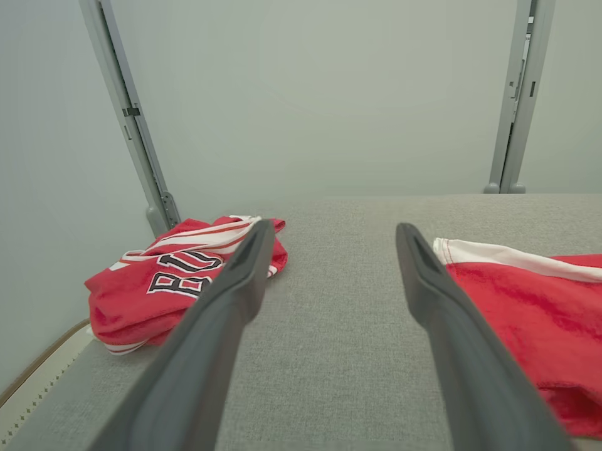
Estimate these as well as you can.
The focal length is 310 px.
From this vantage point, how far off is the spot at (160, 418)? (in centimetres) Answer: 5.6 centimetres
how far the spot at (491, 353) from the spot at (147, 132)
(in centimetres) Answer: 99.9 centimetres
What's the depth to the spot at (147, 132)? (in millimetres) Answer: 892 millimetres
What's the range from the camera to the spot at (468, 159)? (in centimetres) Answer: 78.3 centimetres
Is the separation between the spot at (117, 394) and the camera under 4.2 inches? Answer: no
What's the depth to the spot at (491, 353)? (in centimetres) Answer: 6.2 centimetres
